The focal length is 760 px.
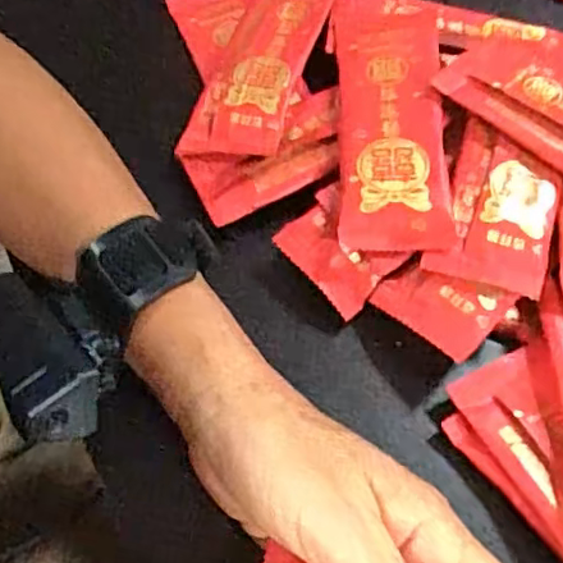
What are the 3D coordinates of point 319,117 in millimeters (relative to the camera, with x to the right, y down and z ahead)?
(18, -78, 366)

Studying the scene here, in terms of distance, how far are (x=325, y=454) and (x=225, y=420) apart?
3.6 cm

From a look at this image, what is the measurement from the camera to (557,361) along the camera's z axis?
0.313 m

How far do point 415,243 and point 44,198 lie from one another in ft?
0.508

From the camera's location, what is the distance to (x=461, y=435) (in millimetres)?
310

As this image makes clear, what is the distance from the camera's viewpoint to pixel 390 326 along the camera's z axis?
329mm

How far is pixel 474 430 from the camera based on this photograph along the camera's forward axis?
0.308 meters

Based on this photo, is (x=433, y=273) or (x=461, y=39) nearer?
(x=433, y=273)

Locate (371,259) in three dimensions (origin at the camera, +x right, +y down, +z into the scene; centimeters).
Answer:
(3.9, -1.0, 33.1)

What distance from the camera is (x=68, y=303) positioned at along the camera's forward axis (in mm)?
294

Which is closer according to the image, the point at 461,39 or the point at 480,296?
the point at 480,296

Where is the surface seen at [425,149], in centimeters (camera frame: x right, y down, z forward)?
(6.3, -5.8, 33.6)

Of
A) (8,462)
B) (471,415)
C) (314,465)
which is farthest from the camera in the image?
(8,462)

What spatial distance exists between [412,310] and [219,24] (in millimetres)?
193

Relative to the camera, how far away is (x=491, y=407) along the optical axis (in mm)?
310

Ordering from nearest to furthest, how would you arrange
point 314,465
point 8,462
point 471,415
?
point 314,465, point 471,415, point 8,462

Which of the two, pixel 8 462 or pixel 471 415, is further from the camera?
pixel 8 462

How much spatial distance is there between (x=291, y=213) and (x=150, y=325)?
0.094 m

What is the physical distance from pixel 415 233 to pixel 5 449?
0.953 feet

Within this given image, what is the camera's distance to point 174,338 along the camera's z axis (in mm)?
275

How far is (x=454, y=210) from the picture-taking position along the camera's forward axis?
0.328 m

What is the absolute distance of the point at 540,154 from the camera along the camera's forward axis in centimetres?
33.2
